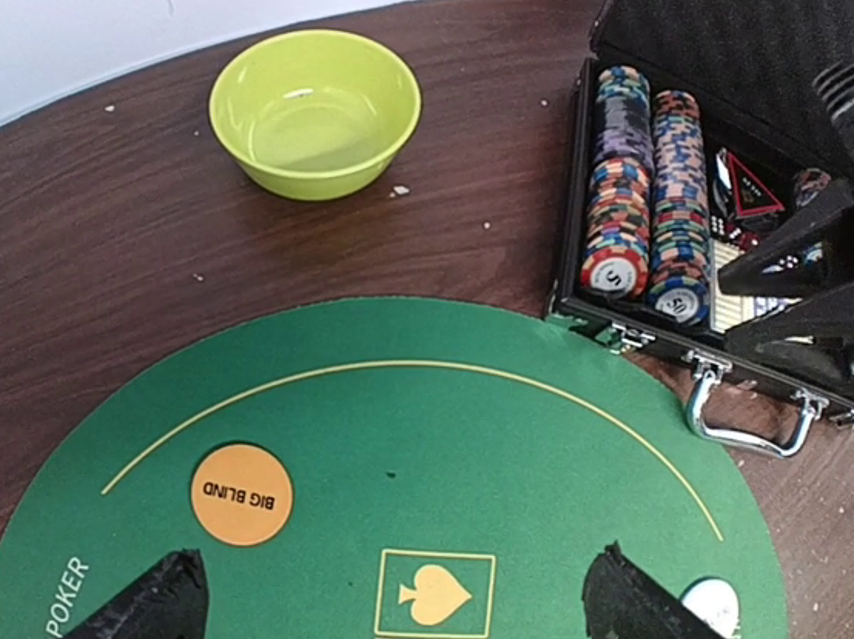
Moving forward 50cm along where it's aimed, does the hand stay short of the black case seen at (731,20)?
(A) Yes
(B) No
(B)
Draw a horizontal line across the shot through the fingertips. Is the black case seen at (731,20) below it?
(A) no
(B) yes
(A)
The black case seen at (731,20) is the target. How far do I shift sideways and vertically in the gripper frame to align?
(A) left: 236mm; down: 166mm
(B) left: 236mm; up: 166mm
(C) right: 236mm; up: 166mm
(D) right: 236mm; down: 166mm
(C)
